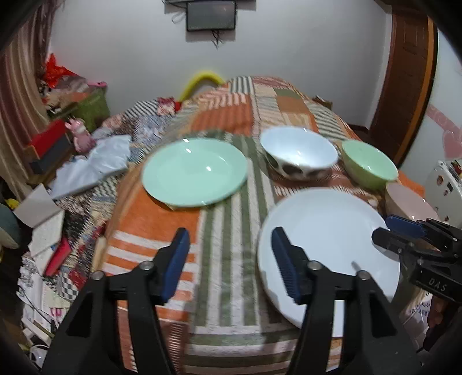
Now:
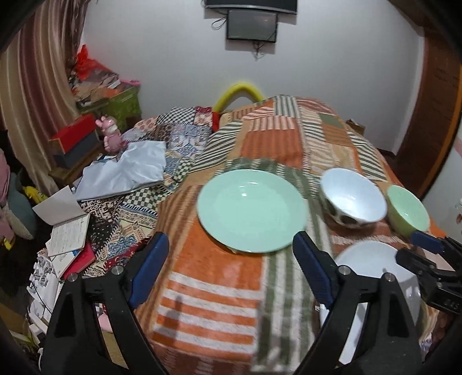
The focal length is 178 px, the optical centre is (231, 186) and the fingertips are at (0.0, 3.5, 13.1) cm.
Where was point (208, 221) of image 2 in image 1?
[151, 185]
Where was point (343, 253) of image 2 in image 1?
[282, 201]
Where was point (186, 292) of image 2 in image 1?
[127, 248]
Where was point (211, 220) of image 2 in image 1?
[154, 184]
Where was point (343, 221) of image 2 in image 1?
[287, 171]
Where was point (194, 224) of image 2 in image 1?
[139, 190]
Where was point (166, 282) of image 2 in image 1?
[110, 240]
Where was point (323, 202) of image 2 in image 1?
[266, 158]
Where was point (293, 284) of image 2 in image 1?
[232, 236]
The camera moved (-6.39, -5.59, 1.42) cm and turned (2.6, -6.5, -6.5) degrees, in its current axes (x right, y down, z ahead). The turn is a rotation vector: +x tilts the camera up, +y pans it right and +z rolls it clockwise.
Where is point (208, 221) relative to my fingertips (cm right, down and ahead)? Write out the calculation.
In image 1: (151, 185)
Lens distortion: small
With the camera's turn undone = (151, 185) rotated by (-2.6, 6.5, 6.5) degrees = (174, 185)
Disparity in y = 185 − 221 = -36 px
Pixels from centre = 185 − 186 = -1 px
Depth = (focal length × move down − pixels from centre × move ahead) ÷ disparity = (178 × (-5.59) − (-1) × 1.42) ÷ (-36) = (-995.02 − (-1.42)) ÷ (-36) = -993.6 ÷ (-36) = 27.6 cm
Right of the camera = (x − centre x) × depth ÷ focal length = (208 − 231) × 27.6 ÷ 178 = -3.6 cm
Down from the camera = (y − centre y) × depth ÷ focal length = (221 − 186) × 27.6 ÷ 178 = 5.4 cm
From the fingertips = (right, down, depth) − fingertips = (-3.6, 5.4, 27.6) − (0.0, 3.5, 13.1) = (-3.6, 1.9, 14.5) cm
Is that point where the fingertips would close? no
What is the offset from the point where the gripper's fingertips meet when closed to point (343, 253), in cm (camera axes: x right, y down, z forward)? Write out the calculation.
In image 1: (282, 201)
Lens distortion: too large to triangulate
Depth by eye ≈ 19.6 cm
Right of the camera ≈ 15.4 cm
Down from the camera ≈ 9.2 cm
From the fingertips = (right, down, depth) − fingertips = (15.4, 9.2, 19.6) − (0.0, 3.5, 13.1) = (15.4, 5.7, 6.5) cm
Is that point where the fingertips would close? no
